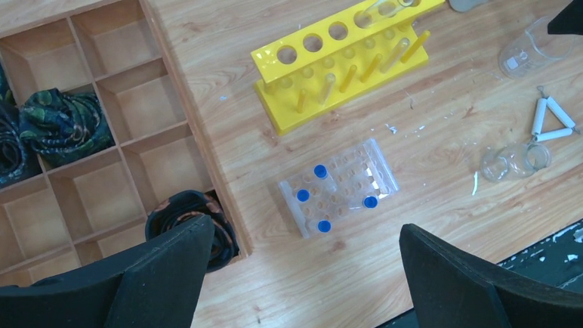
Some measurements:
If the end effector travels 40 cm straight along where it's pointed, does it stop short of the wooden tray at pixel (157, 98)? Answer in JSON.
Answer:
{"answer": false}
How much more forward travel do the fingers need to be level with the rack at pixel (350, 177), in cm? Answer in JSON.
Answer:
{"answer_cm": 19.9}
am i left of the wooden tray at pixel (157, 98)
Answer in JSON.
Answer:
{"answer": false}
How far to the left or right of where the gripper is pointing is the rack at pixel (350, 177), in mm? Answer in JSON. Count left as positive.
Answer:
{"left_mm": -54}
